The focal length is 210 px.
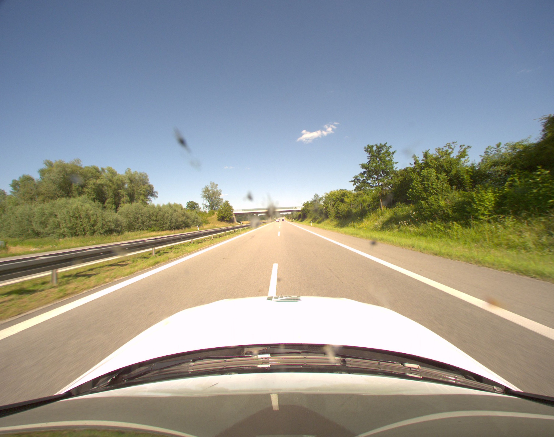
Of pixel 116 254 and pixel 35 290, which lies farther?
pixel 116 254

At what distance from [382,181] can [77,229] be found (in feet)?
167

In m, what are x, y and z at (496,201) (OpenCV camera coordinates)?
(11.48, -0.80, 11.04)

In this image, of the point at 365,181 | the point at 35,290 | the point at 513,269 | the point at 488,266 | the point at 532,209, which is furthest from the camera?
the point at 365,181

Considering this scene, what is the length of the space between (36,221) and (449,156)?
232 feet

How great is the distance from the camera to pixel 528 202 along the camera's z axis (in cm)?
990

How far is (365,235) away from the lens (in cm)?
1630

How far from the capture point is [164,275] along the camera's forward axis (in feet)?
18.9

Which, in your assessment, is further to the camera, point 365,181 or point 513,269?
point 365,181

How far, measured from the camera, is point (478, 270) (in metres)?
5.68

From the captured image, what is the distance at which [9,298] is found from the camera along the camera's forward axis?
4.18 meters

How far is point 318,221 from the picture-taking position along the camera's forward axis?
5461cm

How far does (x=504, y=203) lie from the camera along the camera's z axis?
36.1 feet

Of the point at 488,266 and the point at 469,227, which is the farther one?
the point at 469,227

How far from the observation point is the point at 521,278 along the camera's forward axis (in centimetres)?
487

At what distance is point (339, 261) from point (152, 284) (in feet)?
18.2

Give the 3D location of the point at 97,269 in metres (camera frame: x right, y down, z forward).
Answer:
(-5.79, 1.64, 6.57)

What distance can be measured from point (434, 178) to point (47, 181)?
9127 cm

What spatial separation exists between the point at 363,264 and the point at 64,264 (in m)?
8.14

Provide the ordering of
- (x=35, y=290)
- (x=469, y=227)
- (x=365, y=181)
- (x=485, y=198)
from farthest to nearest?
(x=365, y=181), (x=469, y=227), (x=485, y=198), (x=35, y=290)

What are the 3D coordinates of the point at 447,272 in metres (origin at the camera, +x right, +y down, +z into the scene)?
(4.40, 1.44, 5.46)

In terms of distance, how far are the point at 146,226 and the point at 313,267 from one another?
57756 millimetres

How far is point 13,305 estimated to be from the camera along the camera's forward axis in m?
3.79
